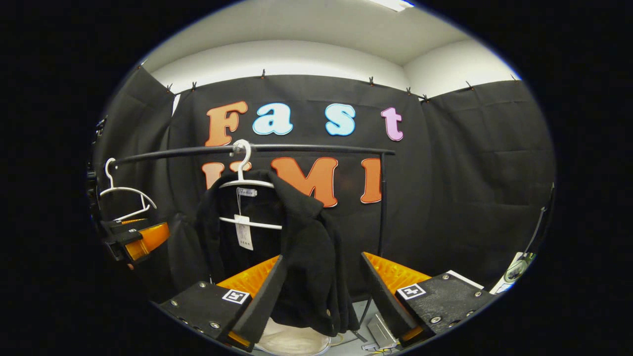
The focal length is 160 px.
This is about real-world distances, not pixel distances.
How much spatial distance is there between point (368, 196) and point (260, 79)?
118.2cm

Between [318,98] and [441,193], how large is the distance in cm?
122.5

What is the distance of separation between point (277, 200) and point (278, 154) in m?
0.629

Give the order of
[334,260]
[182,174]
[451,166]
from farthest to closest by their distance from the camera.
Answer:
[451,166] > [182,174] > [334,260]

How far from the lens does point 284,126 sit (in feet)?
2.871

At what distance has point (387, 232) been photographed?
102.6 centimetres

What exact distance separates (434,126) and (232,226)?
1.559 meters

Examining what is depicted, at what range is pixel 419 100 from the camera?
1061mm

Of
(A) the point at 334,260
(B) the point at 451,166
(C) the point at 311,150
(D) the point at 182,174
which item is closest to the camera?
(A) the point at 334,260

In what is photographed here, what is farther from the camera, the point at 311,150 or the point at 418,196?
the point at 418,196

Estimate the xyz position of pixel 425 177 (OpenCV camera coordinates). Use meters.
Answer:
(0.871, -0.036, 1.062)

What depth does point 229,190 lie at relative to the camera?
1.030 ft

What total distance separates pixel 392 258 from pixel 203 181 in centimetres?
153.2

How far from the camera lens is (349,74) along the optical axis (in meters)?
1.478

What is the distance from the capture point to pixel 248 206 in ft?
1.010

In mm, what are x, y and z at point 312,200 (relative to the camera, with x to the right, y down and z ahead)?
(-8, 37, 262)

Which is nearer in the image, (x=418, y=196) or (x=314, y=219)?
(x=314, y=219)

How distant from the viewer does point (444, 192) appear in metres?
0.953

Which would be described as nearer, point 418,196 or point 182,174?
point 182,174

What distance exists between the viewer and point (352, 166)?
0.945 metres

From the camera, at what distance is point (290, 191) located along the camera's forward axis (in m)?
0.259

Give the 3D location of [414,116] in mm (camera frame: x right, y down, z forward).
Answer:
(814, -625, 1045)

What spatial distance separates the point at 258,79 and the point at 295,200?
3.585ft
